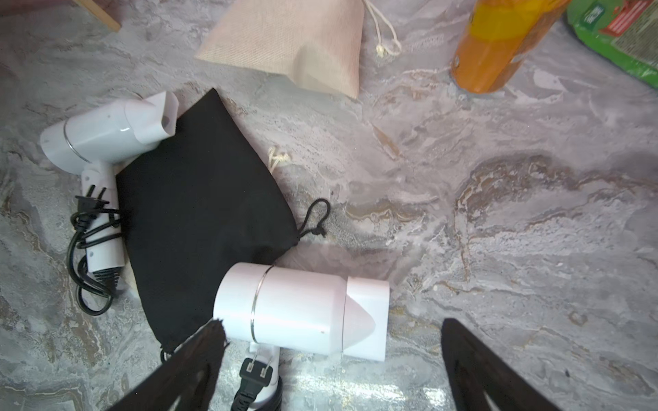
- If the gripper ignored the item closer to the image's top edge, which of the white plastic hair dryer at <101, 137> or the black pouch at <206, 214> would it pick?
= the black pouch
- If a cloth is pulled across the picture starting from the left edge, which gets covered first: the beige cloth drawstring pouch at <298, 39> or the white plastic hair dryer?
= the white plastic hair dryer
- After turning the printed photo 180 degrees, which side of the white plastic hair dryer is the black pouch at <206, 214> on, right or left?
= left
